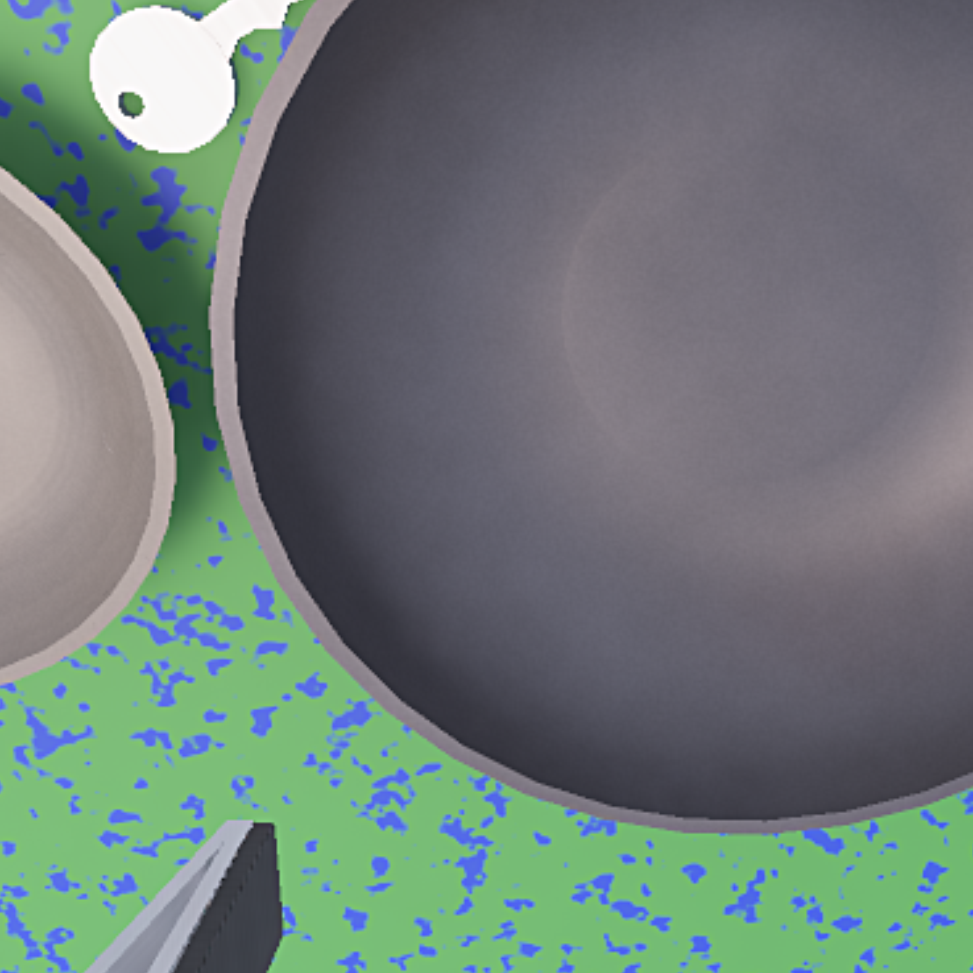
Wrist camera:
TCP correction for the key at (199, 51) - left by 3in; up by 3in
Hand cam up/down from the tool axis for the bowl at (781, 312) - up
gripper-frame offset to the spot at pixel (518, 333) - left by 1in; up by 1in; forward by 4in
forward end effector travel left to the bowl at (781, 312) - 4in
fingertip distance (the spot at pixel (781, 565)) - 4in
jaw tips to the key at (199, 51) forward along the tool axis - 4in
